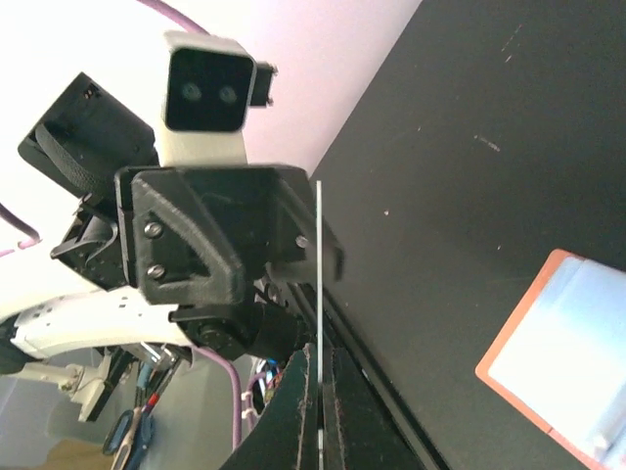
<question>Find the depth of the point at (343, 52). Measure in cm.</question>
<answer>Close to 66.5 centimetres.</answer>
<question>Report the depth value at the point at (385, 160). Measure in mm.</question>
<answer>It's about 495 millimetres away.</answer>
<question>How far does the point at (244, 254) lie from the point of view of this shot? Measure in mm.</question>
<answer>It's roughly 219 millimetres from the lens.</answer>
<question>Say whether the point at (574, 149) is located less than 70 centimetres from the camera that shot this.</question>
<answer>Yes.</answer>
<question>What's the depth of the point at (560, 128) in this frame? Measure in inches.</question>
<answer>The point at (560, 128) sits about 12.0 inches away.</answer>
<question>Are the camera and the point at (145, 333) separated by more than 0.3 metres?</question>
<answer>Yes.</answer>
